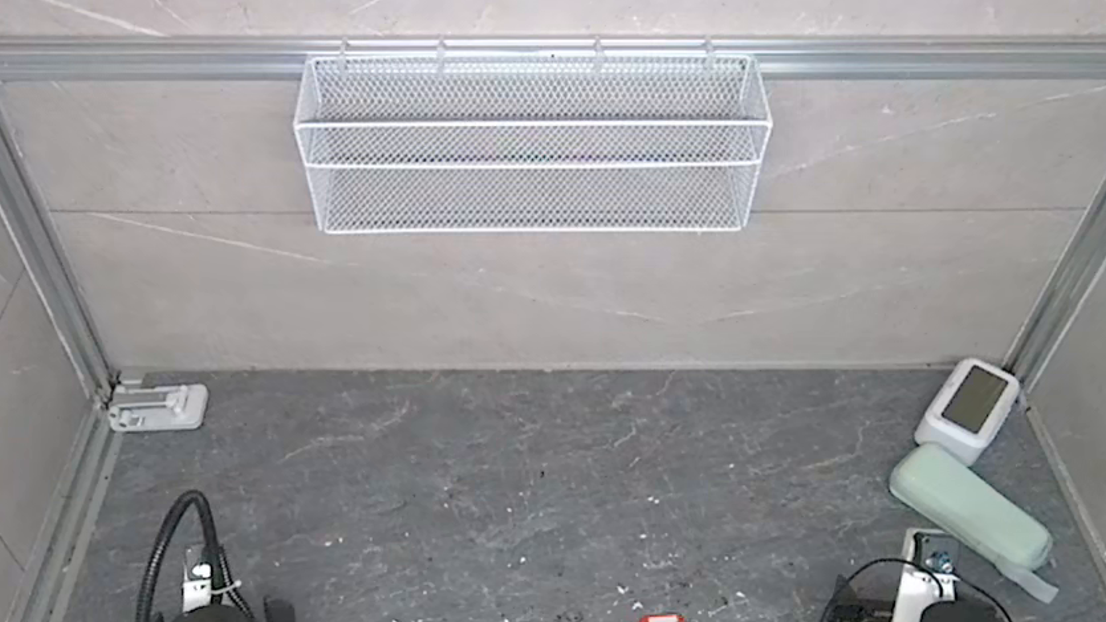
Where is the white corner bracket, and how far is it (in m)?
(138, 406), 1.177 m
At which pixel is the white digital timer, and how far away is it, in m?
(967, 411), 1.142 m
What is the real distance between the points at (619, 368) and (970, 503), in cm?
44.3
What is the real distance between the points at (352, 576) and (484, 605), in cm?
14.8
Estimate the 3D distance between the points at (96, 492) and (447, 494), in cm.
42.0
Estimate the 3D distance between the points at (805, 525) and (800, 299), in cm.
29.0
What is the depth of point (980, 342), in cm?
125.5
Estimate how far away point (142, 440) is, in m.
1.17
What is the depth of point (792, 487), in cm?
112.4
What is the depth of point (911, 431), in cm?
117.3
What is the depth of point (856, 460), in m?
1.15
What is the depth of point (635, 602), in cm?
102.2
